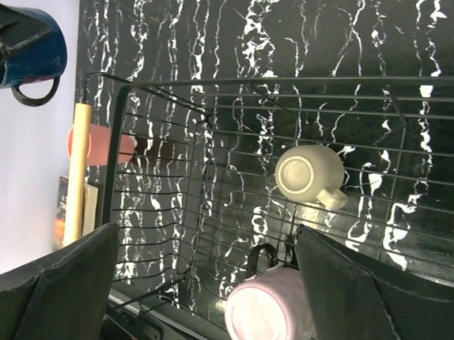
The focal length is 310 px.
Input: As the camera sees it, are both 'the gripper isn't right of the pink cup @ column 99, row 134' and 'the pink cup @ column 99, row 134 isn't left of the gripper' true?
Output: no
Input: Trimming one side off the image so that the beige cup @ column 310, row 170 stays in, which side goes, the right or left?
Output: left
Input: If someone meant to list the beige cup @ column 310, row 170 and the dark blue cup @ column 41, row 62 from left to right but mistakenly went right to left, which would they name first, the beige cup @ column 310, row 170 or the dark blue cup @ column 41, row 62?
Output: the beige cup
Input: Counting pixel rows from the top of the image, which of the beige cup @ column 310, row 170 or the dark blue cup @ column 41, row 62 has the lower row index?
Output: the dark blue cup
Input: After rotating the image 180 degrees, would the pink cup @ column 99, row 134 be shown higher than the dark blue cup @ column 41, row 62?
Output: yes
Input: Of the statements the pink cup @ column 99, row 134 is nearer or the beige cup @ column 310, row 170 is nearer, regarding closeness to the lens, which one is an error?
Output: the pink cup is nearer
